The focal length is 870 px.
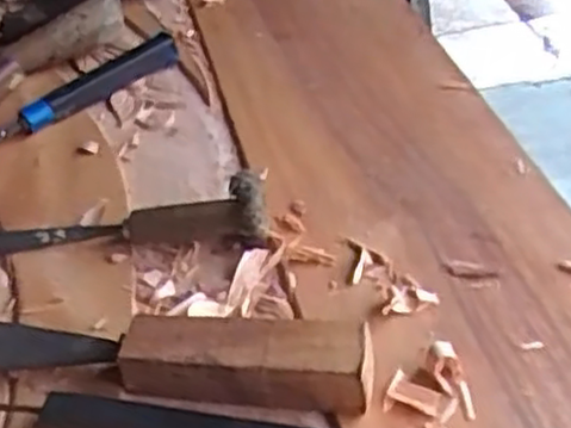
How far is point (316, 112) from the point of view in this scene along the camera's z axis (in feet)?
2.099

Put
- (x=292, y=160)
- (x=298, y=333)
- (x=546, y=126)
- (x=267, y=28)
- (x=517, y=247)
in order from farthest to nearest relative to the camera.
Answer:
(x=267, y=28) → (x=546, y=126) → (x=292, y=160) → (x=517, y=247) → (x=298, y=333)

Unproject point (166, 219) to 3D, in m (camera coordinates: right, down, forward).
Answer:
(-0.074, 0.004, 0.538)

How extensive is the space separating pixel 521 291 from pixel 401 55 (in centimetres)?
26.1

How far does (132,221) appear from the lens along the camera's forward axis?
54.3 centimetres

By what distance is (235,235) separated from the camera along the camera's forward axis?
1.741 feet

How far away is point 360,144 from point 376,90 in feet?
0.264

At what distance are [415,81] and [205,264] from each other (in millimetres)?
233

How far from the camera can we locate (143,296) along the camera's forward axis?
516 millimetres

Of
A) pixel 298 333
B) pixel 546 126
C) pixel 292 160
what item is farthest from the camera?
pixel 546 126

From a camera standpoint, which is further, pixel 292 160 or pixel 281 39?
pixel 281 39

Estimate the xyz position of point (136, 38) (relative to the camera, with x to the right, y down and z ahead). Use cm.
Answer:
(-12.7, -15.0, 73.5)

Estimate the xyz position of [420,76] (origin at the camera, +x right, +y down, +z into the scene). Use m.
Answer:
(0.102, -0.104, 0.663)

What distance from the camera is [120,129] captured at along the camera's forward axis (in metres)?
0.649

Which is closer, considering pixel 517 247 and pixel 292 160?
pixel 517 247

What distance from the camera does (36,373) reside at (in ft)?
1.523

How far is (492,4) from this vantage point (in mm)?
2497

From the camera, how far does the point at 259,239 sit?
52.7cm

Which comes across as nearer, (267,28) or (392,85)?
(392,85)

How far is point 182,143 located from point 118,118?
0.206 feet

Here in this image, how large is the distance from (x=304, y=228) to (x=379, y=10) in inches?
11.07

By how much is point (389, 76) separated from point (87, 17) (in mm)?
249

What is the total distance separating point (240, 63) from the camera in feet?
2.314
